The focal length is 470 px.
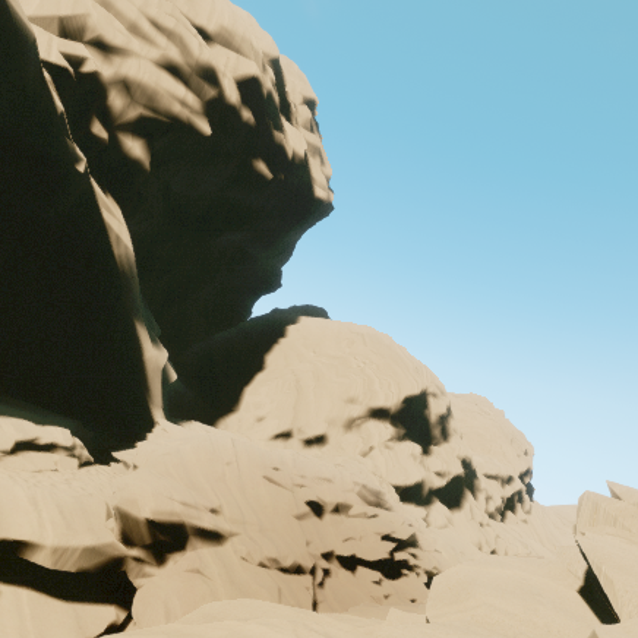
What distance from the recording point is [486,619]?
3.34m

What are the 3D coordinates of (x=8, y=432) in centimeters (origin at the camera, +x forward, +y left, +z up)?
(1347, 874, -322)

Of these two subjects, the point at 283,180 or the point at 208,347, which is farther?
the point at 283,180

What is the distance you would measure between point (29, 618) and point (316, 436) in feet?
60.0

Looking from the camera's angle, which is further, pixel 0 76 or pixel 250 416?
pixel 250 416

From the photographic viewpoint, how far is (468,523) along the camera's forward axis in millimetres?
33889

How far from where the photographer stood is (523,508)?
4466cm

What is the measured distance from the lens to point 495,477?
4273cm

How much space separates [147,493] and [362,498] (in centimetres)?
1127

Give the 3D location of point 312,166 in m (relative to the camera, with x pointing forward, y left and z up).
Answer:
(43.34, 0.52, 13.91)

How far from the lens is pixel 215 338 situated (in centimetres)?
3071

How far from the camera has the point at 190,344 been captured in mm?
32024

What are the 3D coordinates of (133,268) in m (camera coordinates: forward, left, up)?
(21.06, 8.12, 2.19)

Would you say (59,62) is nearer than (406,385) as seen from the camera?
Yes

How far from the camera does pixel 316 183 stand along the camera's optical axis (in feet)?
141

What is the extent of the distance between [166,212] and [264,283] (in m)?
14.9

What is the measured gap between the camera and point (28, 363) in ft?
57.8

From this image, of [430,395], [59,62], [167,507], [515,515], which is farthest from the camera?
[515,515]

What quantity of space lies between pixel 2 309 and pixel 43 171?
526cm

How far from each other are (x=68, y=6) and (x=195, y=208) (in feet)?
38.6

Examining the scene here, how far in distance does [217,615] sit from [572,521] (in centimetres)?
6239

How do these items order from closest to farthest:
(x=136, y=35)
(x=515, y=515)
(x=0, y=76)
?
(x=0, y=76) < (x=136, y=35) < (x=515, y=515)

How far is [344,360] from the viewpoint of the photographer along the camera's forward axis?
3082 cm
